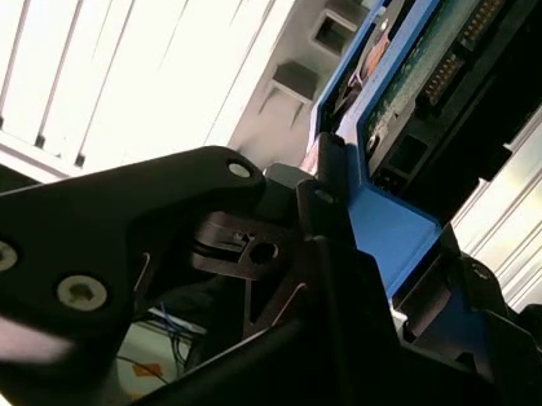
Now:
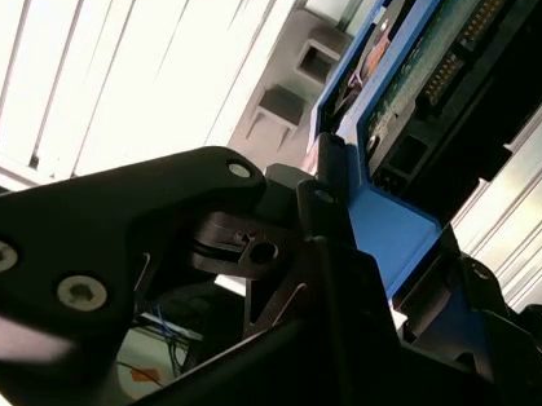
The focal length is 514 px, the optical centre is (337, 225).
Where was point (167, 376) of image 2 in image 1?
[170, 372]
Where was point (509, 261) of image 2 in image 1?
[524, 244]
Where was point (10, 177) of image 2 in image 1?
[16, 156]
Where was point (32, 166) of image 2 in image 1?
[39, 145]
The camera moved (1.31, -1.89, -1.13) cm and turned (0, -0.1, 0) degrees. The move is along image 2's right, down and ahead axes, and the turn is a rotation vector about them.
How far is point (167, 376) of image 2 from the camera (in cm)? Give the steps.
In image 1: (170, 372)
Lens distortion: small
With the camera's turn undone = (170, 372) rotated by (0, 0.1, 0) degrees = (171, 372)
Shift in x = 171 - 167 = 4 px, too small to triangulate
Depth by eye ≈ 160.5 cm
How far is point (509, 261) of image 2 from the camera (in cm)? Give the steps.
In image 1: (524, 244)
Lens distortion: small
With the camera's turn undone = (524, 244) rotated by (0, 0.1, 0) degrees = (525, 244)
Shift in y = 244 - 261 = -17 px
Pixels from centre = 244 - 225 = 19 px
Depth = (focal length × move down - pixels from centre × move ahead) / shift = (514 × (-1.89) - 19 × (-1.13)) / (-17) = (-971.46 - (-21.47)) / (-17) = -949.99 / (-17) = 55.9 cm
